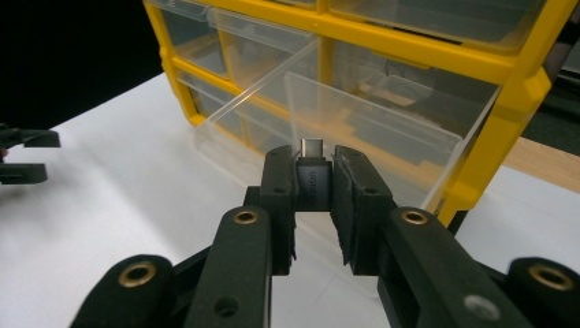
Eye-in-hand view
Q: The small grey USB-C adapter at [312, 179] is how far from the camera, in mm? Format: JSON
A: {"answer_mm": 108}
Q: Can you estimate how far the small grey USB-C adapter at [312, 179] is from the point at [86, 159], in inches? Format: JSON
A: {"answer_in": 18.0}
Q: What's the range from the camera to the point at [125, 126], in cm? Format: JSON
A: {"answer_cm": 49.1}
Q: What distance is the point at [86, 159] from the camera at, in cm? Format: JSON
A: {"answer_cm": 44.1}
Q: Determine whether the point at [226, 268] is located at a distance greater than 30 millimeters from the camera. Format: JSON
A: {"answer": true}
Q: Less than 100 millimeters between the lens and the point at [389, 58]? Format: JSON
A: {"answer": false}
